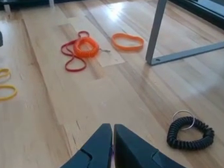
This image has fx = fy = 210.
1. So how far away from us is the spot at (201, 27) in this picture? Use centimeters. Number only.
47.2
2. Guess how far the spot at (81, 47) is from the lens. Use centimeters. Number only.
37.7
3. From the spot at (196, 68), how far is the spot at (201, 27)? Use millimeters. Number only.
165
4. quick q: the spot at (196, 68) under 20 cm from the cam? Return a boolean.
False
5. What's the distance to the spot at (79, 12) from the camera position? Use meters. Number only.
0.508
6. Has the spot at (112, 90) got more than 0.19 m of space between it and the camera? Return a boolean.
True
